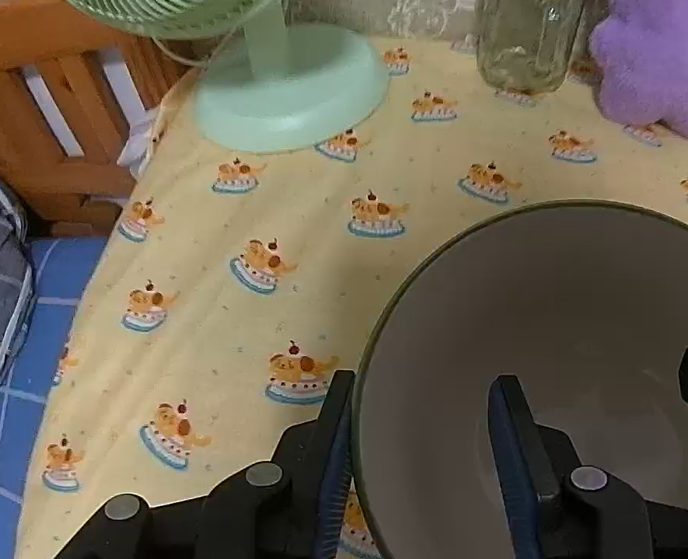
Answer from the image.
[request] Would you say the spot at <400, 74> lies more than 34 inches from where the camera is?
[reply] no
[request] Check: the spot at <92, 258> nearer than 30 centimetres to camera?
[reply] no
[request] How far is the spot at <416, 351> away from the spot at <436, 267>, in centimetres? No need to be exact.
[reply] 2 centimetres or so.
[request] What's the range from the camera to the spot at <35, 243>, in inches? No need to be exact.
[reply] It's 29 inches away.
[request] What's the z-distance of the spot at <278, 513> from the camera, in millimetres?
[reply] Somewhere near 74 millimetres.
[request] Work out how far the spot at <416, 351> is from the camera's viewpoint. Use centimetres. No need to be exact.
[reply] Roughly 12 centimetres.
